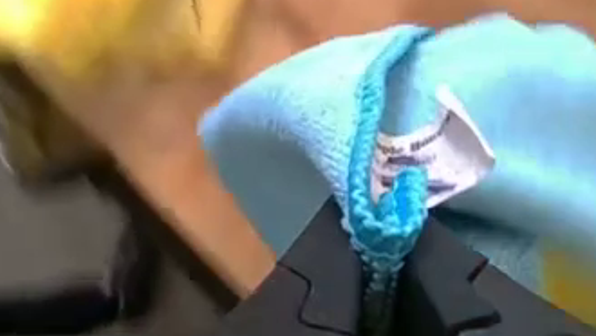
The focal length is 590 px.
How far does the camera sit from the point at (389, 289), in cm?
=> 8.5 cm from the camera.
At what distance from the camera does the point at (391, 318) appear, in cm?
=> Its depth is about 8.8 cm.
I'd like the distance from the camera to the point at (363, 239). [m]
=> The point at (363, 239) sits about 0.083 m away.
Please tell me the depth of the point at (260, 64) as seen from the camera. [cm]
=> Its depth is about 35.3 cm.
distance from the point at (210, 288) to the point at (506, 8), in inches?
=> It comes to 9.5 in.
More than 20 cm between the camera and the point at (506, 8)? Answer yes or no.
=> Yes.
